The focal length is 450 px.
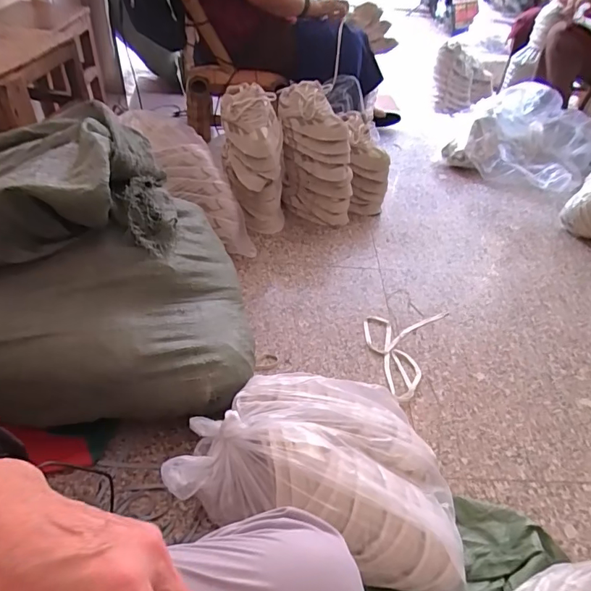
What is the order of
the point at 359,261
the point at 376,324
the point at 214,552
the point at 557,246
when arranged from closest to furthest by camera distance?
the point at 214,552
the point at 376,324
the point at 359,261
the point at 557,246

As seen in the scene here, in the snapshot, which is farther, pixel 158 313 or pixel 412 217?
pixel 412 217

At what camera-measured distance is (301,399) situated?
749 millimetres

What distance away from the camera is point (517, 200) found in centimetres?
169.0

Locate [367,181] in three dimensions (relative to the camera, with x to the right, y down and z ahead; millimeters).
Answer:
(237, -376, 1492)

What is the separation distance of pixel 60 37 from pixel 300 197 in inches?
29.10

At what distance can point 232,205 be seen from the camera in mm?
1162

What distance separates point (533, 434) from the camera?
942 mm

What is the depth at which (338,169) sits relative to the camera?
1326 mm

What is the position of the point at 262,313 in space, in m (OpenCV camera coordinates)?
(-0.082, 0.044, 1.124)

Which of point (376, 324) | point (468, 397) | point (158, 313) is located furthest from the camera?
point (376, 324)

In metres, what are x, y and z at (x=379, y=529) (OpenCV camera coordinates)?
(0.115, 0.317, 0.615)

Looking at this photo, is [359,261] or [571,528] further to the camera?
[359,261]

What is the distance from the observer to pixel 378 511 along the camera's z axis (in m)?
0.623

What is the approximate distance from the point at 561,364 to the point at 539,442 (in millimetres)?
249

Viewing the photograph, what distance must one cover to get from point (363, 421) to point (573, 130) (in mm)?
1793

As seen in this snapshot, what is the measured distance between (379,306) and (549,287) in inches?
20.84

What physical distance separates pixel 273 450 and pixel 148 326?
0.937 feet

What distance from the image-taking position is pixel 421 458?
75.4 cm

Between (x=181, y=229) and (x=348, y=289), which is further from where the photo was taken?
(x=348, y=289)

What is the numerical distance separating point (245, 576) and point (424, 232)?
1306mm

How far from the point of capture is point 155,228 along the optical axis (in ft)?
2.565

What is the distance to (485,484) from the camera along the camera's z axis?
2.810ft
